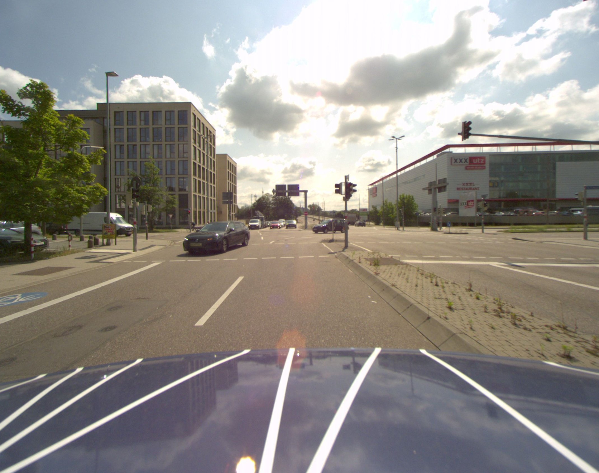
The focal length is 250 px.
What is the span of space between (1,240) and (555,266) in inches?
874

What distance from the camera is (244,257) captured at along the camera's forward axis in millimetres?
10800

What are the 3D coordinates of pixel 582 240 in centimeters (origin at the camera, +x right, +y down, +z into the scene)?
(1852, 21, 1722)

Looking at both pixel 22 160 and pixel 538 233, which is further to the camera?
pixel 538 233

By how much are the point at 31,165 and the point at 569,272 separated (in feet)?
64.2

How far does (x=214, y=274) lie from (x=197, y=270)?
102 cm

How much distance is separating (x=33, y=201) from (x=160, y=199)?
3371cm

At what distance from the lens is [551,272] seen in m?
8.00

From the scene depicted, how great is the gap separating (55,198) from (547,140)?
24.3 m

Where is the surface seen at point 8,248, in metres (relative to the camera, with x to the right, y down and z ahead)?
(-12.80, 0.50, 10.84)

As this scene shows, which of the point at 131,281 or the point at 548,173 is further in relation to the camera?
the point at 548,173

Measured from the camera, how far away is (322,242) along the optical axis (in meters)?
15.6

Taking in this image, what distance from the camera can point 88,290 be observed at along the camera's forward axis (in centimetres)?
630

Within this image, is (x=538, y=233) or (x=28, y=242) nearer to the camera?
(x=28, y=242)

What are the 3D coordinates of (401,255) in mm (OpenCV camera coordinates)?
(4306, 781, 10951)

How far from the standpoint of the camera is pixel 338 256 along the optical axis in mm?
9766

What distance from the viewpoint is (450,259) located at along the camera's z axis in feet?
33.2

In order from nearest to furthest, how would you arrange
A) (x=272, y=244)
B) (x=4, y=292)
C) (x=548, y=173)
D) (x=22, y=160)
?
1. (x=4, y=292)
2. (x=22, y=160)
3. (x=272, y=244)
4. (x=548, y=173)

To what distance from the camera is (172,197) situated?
42366mm

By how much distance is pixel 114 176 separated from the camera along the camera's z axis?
51.7 metres

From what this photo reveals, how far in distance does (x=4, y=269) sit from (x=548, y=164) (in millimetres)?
62122

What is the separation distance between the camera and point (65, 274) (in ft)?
26.2

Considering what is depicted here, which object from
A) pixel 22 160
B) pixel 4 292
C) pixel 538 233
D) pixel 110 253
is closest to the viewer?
pixel 4 292
